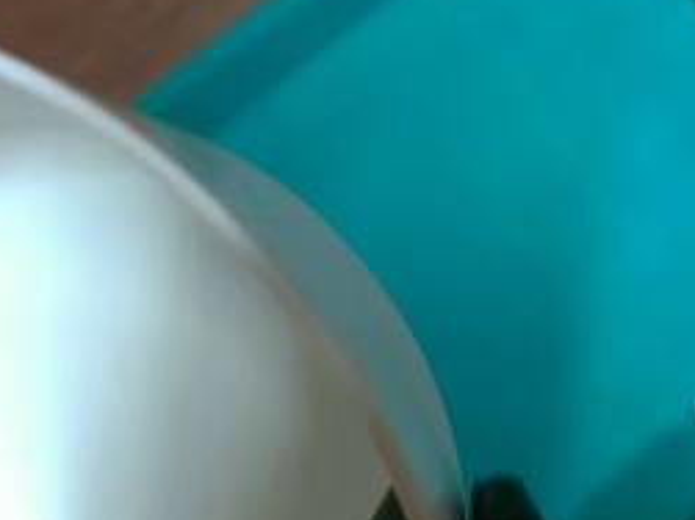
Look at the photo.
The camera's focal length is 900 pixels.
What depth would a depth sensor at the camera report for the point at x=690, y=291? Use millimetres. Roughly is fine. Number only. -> 207
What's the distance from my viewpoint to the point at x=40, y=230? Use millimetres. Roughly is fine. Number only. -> 121
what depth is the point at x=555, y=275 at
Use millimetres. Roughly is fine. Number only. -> 213
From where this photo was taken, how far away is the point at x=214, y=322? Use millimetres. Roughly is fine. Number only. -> 120
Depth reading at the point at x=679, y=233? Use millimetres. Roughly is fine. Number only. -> 208
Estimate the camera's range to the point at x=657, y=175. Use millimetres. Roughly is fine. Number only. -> 209
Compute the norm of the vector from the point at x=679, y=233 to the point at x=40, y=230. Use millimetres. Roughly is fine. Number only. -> 147
